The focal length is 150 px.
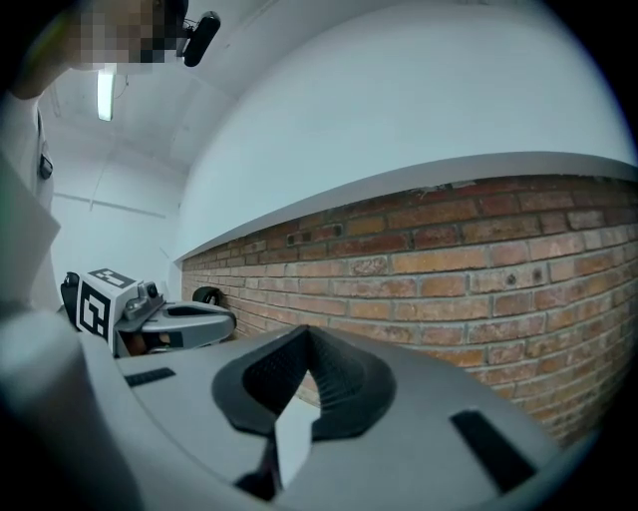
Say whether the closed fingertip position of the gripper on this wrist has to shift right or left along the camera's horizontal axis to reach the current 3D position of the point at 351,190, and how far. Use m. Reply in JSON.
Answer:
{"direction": "right", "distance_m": 0.082}

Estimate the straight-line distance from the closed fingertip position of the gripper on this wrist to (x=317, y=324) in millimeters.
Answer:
383

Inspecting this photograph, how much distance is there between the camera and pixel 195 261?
1.24m

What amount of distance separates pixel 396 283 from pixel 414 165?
263 mm

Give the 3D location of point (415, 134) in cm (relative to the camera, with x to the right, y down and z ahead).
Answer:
(18.8, -23.1, 21.5)

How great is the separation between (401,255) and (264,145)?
0.61m

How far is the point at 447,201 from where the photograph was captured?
0.28m

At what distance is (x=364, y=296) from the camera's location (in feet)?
1.25

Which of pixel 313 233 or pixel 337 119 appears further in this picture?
pixel 313 233

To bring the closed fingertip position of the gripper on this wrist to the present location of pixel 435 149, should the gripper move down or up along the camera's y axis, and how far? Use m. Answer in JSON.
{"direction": "up", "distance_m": 0.240}

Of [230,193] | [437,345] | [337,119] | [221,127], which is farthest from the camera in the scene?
[221,127]

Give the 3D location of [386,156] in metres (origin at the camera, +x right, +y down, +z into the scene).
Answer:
(0.132, -0.189, 0.246)

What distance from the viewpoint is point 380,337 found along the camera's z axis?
13.51 inches

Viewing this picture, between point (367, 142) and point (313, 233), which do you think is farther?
point (313, 233)

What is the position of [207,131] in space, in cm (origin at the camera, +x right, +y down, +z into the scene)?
(-137.9, -154.5, 132.3)

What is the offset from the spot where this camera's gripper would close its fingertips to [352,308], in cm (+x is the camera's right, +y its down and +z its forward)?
(10.3, 9.8, 29.0)

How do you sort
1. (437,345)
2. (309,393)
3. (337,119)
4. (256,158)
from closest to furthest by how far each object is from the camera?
(437,345)
(337,119)
(309,393)
(256,158)

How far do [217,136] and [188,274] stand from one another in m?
1.47

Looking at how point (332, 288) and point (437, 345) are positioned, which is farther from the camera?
point (332, 288)

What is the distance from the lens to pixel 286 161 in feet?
1.32

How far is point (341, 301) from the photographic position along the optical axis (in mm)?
416

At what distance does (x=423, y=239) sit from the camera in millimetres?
316

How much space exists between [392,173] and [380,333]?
1.217ft

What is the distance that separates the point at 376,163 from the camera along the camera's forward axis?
256 millimetres

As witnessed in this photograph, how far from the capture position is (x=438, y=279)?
0.29m

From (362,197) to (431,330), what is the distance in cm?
36.0

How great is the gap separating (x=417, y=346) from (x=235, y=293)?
806 millimetres
